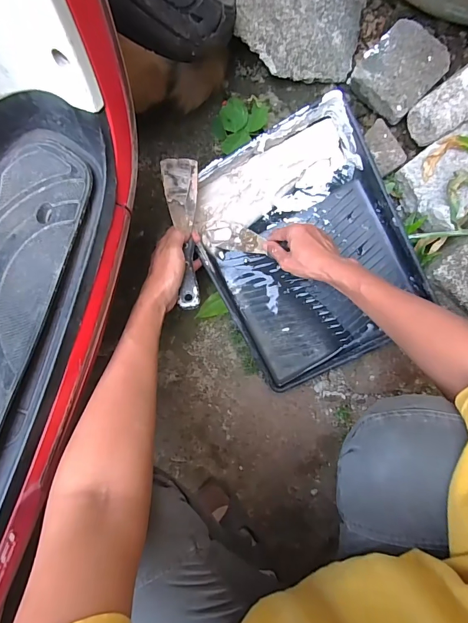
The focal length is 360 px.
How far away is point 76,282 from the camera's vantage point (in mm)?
306

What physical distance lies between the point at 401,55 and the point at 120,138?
491 mm

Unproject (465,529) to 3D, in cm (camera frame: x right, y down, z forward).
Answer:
(15.2, 14.4, 23.8)

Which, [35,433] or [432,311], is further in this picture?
[432,311]

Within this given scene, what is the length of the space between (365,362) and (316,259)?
219 mm

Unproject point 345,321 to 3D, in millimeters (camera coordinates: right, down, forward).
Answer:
(177, 16, 574)

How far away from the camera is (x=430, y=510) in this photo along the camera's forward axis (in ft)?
0.869

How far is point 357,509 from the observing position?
310mm

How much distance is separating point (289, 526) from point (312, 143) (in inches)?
24.92

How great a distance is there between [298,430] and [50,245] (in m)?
0.484

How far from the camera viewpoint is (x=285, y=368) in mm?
597

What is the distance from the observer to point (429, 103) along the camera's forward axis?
0.525 metres

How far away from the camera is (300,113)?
491mm

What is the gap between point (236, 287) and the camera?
1.910 feet

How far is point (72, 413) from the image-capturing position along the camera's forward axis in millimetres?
336

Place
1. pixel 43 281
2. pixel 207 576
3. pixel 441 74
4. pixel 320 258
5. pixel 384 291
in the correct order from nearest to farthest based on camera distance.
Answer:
pixel 43 281
pixel 207 576
pixel 384 291
pixel 320 258
pixel 441 74

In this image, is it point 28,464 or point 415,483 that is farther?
point 28,464

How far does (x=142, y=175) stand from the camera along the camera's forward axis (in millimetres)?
592

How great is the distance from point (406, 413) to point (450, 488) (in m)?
0.059

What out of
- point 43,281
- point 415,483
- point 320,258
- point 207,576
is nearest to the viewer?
point 415,483

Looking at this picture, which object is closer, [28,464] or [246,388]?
[28,464]

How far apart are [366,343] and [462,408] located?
270 millimetres

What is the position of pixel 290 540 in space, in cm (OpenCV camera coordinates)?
(9.6, 38.7, 61.0)
